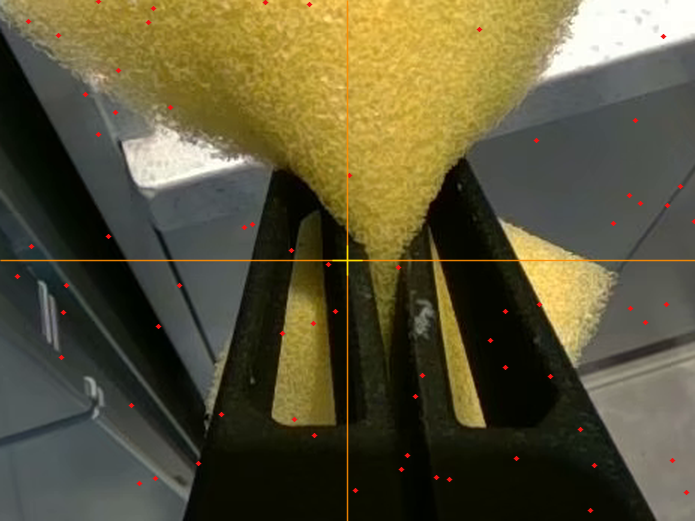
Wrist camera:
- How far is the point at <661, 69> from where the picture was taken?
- The point at <661, 69> sits about 397 mm away.
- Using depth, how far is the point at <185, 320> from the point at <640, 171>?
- That's roughly 259 mm.
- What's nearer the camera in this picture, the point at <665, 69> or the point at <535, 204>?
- The point at <665, 69> is in front.
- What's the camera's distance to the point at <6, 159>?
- Approximately 302 mm.
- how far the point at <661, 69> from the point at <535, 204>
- Looks like 153 mm.
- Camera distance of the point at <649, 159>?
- Roughly 527 mm.
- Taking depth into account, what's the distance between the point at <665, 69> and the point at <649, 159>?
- Straight line: 134 mm.
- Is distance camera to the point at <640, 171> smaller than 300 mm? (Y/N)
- N
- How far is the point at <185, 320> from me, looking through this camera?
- The point at <185, 320> sits about 517 mm away.
